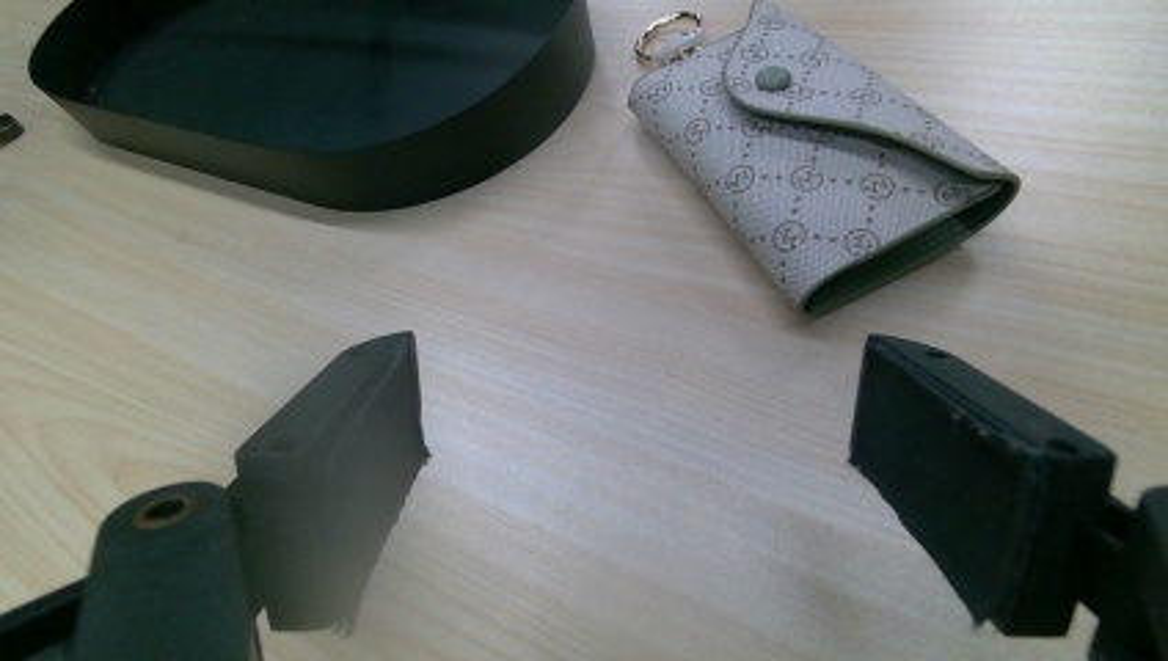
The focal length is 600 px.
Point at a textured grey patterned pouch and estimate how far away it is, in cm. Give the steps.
Location: (825, 177)
Opposite edges: (724, 220), (887, 84)
Span in pixels = √((887 - 724)² + (220 - 84)²) = 212 px
Actual span ≈ 6.0 cm
Depth = focal length × actual span / span in pixels = 600 × 6.0 / 212 = 17.0 cm
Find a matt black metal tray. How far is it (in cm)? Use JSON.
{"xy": [411, 152], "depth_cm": 19.9}
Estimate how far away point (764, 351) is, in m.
0.160
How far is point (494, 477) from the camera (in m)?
0.156
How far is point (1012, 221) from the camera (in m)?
0.167
